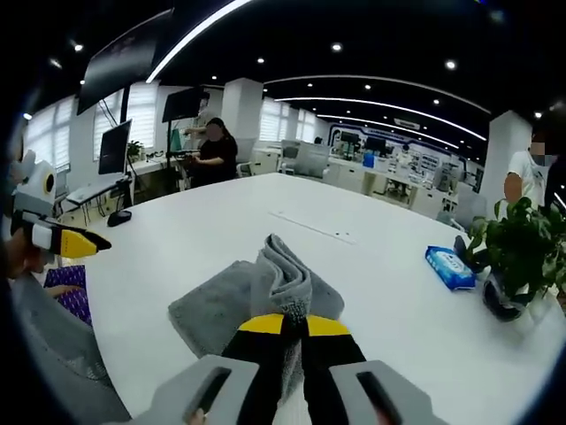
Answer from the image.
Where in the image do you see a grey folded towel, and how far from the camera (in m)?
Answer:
(221, 305), 0.24 m
